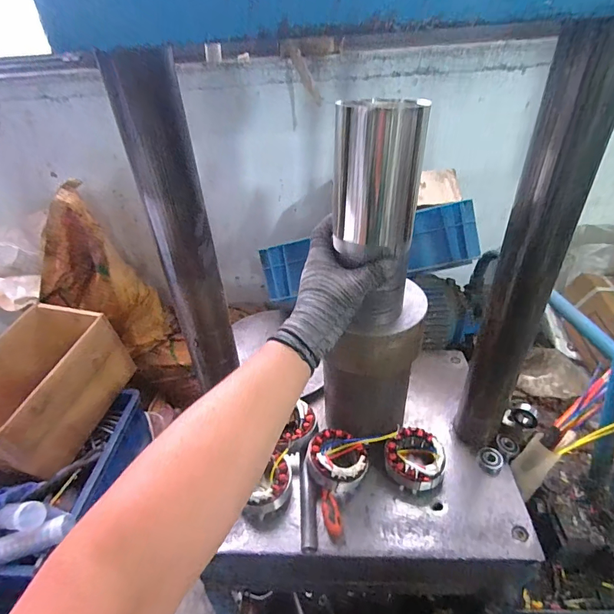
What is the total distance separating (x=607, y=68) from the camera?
1.036ft

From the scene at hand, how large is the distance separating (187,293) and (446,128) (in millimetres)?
788

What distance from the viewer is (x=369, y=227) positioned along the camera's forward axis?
1.395 feet

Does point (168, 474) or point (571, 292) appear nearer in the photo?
point (168, 474)

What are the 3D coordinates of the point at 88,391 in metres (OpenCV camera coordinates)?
(-0.479, 0.185, 0.856)

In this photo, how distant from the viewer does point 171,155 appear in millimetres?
384

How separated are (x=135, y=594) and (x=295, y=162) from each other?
93.4 cm

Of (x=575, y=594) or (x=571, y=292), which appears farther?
(x=571, y=292)

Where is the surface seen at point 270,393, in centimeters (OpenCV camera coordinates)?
(-3.3, 7.9, 35.7)

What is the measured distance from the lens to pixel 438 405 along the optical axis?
0.691m

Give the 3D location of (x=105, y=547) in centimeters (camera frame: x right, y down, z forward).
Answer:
(-12.7, 15.2, 24.8)

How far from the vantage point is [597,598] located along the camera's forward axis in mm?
607

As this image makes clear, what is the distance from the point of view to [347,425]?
610 mm

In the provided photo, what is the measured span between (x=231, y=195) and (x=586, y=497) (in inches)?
37.89

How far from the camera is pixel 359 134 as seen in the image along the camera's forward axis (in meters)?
0.380

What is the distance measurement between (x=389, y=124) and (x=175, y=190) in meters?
0.221

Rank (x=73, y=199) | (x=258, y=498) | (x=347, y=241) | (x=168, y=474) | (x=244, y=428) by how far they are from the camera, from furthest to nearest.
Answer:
(x=73, y=199) > (x=258, y=498) > (x=347, y=241) > (x=244, y=428) > (x=168, y=474)

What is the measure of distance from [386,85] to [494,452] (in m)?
0.784

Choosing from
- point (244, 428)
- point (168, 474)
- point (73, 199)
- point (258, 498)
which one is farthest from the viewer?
point (73, 199)

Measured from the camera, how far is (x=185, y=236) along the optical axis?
430 millimetres

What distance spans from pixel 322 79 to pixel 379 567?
104.2 cm

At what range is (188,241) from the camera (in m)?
0.433

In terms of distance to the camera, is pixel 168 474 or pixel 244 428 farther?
pixel 244 428
